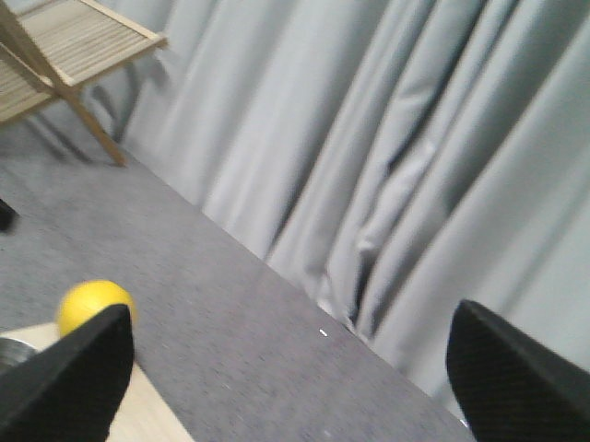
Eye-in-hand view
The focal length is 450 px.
The picture puts the wooden rack at 64,47 at a depth of 87.5 cm.
Subtracting the depth of the spot at pixel 530,399 from that of the spot at pixel 427,309 gives 52.3 cm.
The spot at pixel 50,42 has a depth from the camera of 89.7 cm.
In camera coordinates, the spot at pixel 310,258 has a depth of 70.3 cm.
The straight-line distance between the spot at pixel 50,42 and the wooden rack at 64,47 is 4.9 cm.
Seen from the camera, the spot at pixel 463,258 lies at a depth of 57.3 cm.
The estimated depth of the spot at pixel 13,237 from the camera is 56.9 cm.
The distance between the lens and the spot at pixel 59,227 is 62.7 cm.
